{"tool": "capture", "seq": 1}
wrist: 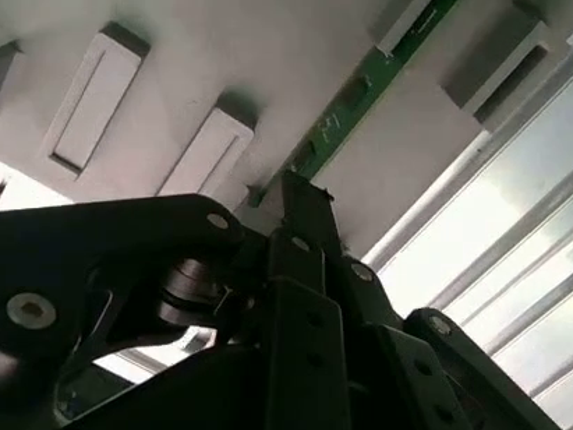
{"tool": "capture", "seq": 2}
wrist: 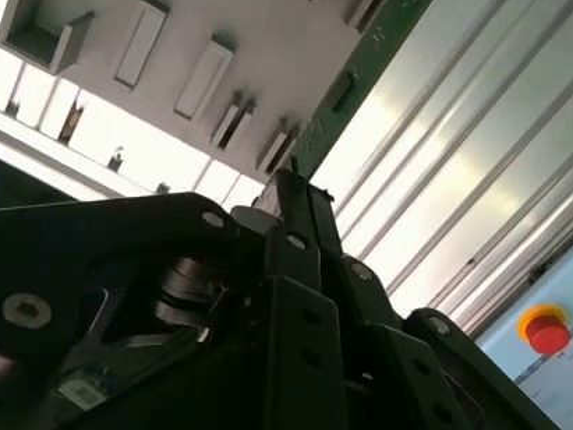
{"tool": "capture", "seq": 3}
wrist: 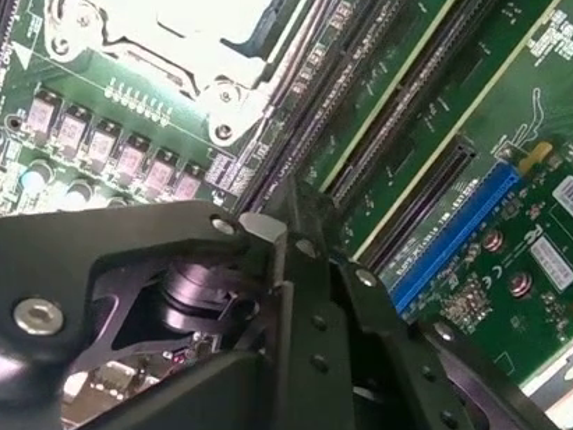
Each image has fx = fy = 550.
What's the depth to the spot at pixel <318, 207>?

6.1 inches

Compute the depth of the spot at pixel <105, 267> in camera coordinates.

3.4 inches

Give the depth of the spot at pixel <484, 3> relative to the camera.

6.2 inches

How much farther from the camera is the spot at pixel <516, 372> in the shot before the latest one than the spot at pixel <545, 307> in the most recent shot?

12.3 inches

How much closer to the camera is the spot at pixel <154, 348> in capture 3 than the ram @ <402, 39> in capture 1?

3.0 inches

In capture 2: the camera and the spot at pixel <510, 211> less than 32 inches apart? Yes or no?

Yes

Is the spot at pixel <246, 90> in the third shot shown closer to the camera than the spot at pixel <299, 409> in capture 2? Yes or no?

No

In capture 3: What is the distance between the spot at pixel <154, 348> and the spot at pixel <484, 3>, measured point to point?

5.1 inches

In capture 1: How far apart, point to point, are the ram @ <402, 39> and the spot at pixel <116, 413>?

6.0 inches

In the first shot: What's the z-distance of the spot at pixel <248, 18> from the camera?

7.7 inches

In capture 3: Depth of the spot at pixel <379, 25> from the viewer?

6.4 inches

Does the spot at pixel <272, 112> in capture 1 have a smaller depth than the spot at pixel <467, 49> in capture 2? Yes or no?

Yes

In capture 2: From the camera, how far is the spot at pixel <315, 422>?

2.8 inches

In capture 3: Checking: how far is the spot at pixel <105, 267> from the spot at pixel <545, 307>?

4.3 inches

